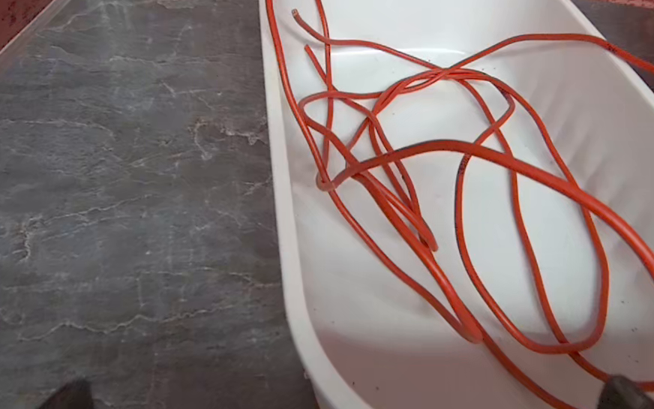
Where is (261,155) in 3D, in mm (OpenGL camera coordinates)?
(-34, 26, -267)

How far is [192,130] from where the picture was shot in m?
0.275

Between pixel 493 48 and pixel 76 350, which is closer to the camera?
pixel 76 350

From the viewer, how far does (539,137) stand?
0.270m

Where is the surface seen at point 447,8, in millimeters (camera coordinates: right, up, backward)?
(74, 113, -295)

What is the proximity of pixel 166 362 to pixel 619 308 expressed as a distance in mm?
184

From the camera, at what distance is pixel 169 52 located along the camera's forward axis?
31.5 centimetres

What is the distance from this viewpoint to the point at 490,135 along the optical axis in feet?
0.909

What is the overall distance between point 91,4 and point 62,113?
108 millimetres

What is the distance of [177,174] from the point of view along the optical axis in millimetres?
257

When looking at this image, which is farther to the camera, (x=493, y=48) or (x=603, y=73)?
(x=493, y=48)

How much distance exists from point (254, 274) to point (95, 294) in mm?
64

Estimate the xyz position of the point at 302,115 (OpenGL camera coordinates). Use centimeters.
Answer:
(-1.2, 4.2, -24.4)

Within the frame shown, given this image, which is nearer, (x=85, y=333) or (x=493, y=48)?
(x=85, y=333)

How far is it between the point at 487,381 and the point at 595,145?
11.4 centimetres

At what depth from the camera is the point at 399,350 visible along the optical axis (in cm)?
20.9

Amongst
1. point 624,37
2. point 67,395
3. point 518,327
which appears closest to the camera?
point 67,395

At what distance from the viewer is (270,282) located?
224 mm

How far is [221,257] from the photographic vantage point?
0.756ft

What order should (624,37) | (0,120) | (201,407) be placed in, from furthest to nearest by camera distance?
(624,37), (0,120), (201,407)

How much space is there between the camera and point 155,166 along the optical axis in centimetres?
26.0

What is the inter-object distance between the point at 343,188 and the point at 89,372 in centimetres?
12.6

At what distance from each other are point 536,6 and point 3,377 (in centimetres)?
29.0
